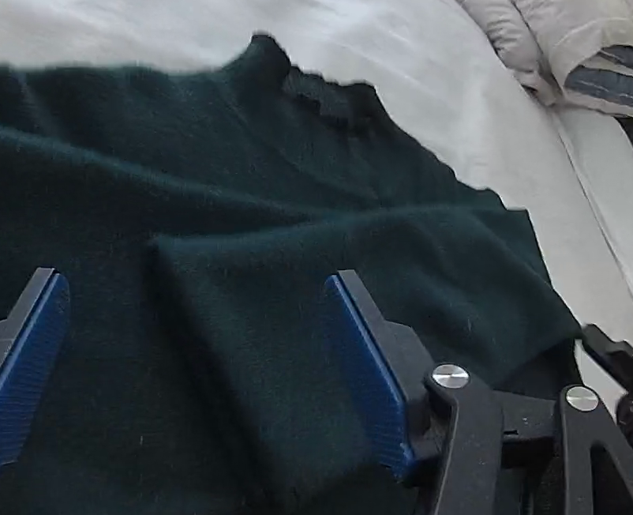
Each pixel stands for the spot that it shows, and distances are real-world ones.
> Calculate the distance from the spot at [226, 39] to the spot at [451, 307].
22.6 centimeters
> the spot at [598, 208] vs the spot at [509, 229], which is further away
the spot at [598, 208]
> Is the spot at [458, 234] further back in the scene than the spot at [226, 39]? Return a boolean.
true
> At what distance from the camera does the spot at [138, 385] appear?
14.5 centimeters
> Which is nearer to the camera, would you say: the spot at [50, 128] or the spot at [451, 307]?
the spot at [50, 128]
